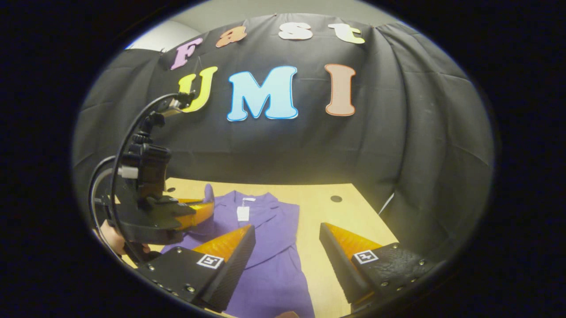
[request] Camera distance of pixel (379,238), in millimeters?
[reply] Its depth is about 329 millimeters.
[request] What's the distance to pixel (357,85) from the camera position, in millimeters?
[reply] Approximately 526 millimeters.
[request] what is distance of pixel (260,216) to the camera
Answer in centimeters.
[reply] Its depth is about 46.7 centimeters.
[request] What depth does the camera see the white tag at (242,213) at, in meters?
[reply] About 0.478 meters.
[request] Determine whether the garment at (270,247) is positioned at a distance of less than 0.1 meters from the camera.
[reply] No.
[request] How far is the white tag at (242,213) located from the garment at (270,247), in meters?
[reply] 0.201 meters or so.
